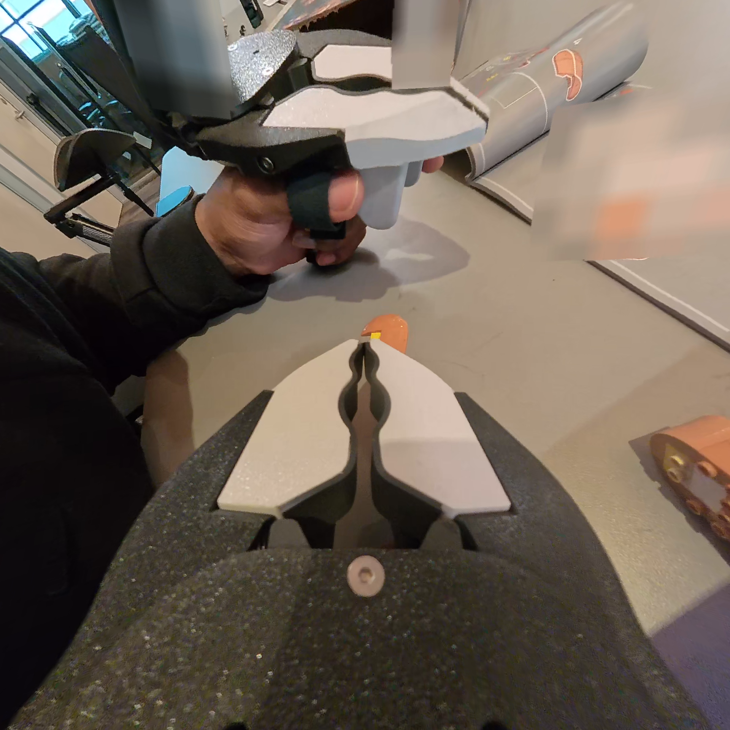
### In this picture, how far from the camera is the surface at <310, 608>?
Roughly 1.8 in

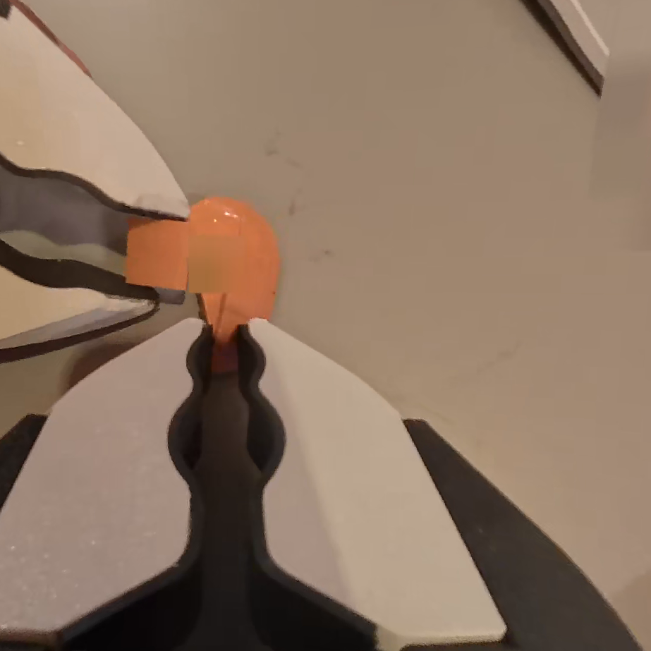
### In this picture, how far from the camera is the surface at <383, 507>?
Roughly 3.2 in

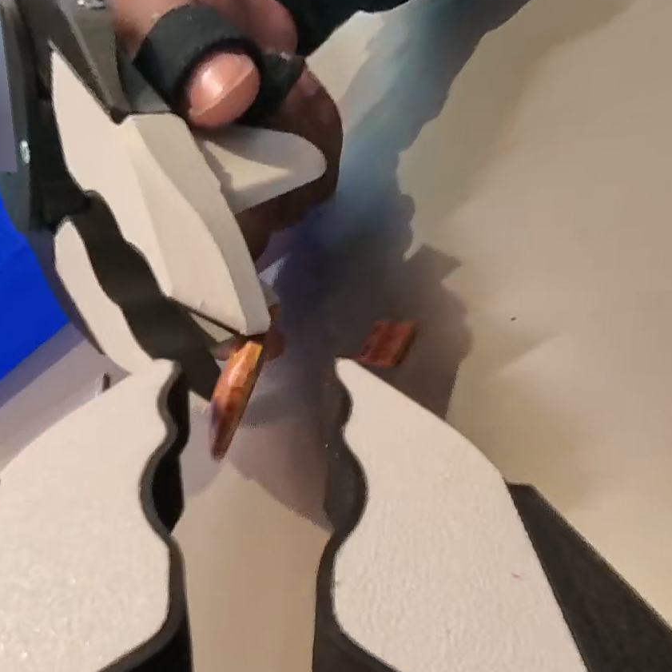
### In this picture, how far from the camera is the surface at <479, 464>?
Roughly 3.9 in

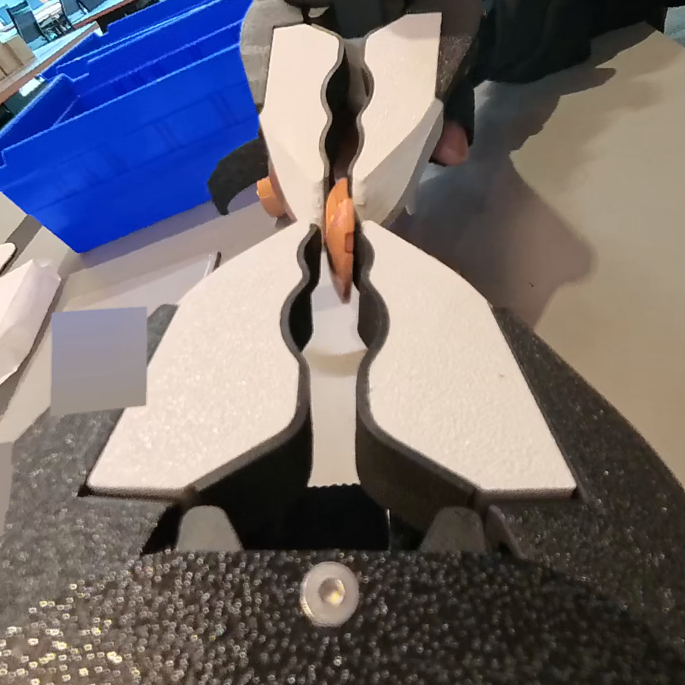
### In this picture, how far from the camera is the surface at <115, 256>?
Roughly 15.0 in

